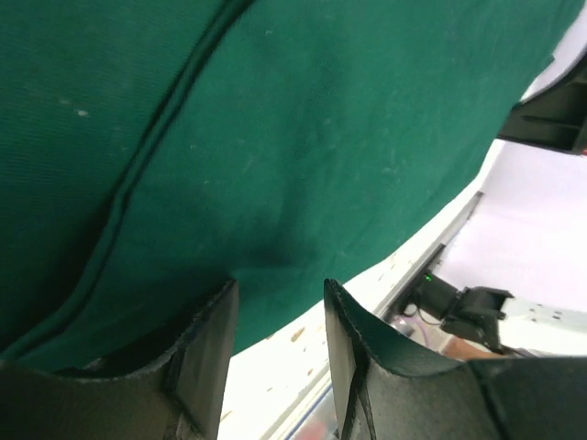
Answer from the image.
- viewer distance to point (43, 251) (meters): 0.080
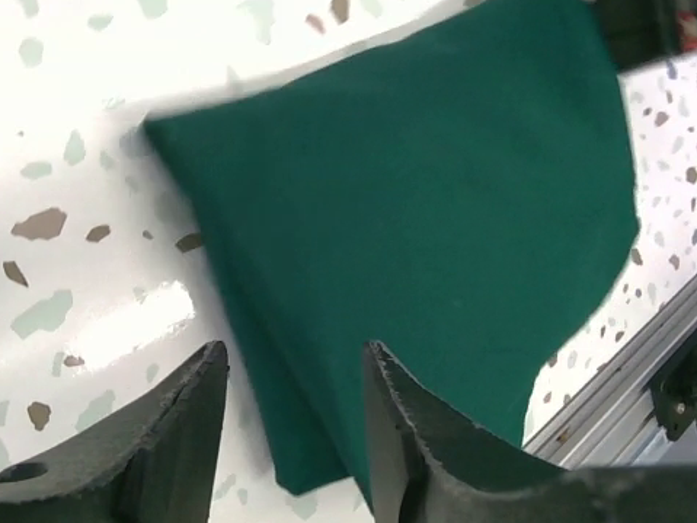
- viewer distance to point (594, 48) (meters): 0.363
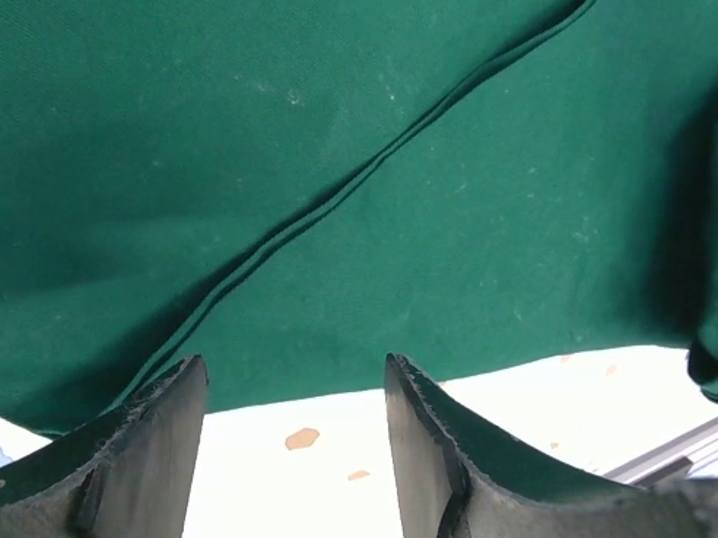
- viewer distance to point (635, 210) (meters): 0.260
